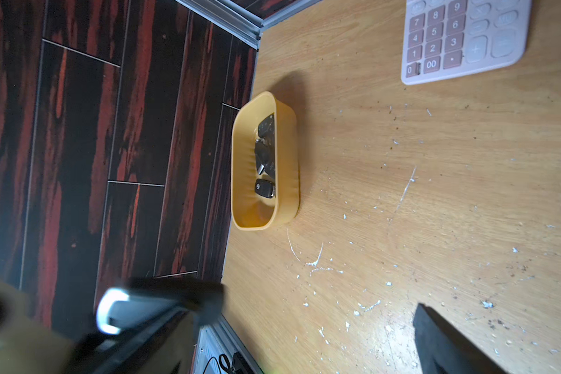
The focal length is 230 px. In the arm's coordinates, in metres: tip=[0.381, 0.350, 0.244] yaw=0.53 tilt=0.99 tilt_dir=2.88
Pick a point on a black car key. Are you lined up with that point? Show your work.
Black car key: at (264, 187)
Going straight down, the gripper lands at: (458, 266)
Error right in the picture ≈ -0.339 m
Error up in the picture ≈ 0.121 m
Picture right, in the arm's axes = (cos(yaw), sin(yaw)) = (cos(0.53), sin(0.53)) = (0.863, 0.506)
Picture up, in the arm's axes = (-sin(yaw), cos(yaw)) = (-0.506, 0.863)
Move = error right · picture right + error up · picture up = -0.339 · (0.863, 0.506) + 0.121 · (-0.506, 0.863) = (-0.354, -0.067) m
New position = tip + move = (0.381, 0.350) + (-0.354, -0.067) = (0.027, 0.283) m
Length of the move = √((-0.354)² + (-0.067)²) = 0.360 m
Lined up (within 0.02 m)? 0.360 ≥ 0.02, so no
